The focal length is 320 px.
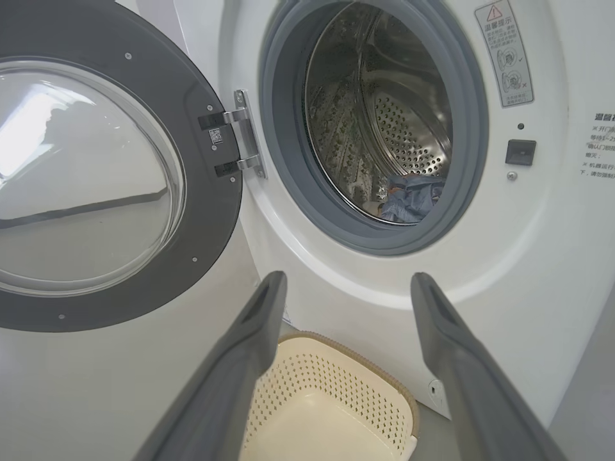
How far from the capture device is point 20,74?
0.38 meters

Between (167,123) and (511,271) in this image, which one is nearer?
(511,271)

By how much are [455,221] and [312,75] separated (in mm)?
331

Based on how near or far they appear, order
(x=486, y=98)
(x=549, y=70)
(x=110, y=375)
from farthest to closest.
(x=110, y=375), (x=486, y=98), (x=549, y=70)

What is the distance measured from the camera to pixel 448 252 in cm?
36.3

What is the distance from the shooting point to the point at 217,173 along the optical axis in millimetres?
522

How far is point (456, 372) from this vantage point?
2.61 inches

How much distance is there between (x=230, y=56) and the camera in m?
0.49

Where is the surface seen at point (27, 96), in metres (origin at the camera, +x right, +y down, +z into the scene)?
(-0.315, -0.151, 0.385)

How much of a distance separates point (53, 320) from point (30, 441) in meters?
0.35

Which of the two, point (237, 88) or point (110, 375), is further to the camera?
point (110, 375)

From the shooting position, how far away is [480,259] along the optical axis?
1.093 ft

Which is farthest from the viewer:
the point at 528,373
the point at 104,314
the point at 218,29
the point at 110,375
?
the point at 110,375

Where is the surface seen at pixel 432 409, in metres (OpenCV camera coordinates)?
(0.212, 0.307, 0.497)

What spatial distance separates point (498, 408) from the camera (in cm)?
5.5

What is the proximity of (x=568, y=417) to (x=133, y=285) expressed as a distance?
0.75 metres

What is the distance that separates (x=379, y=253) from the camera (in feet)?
1.46

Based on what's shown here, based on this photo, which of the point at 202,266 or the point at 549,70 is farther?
the point at 202,266

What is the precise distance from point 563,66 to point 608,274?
172 millimetres

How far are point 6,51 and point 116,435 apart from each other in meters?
0.63

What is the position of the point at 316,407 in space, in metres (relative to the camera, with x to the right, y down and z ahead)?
(0.016, 0.338, 0.576)

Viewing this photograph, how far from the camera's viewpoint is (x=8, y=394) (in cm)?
73.2

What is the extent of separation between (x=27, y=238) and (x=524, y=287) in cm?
59.5
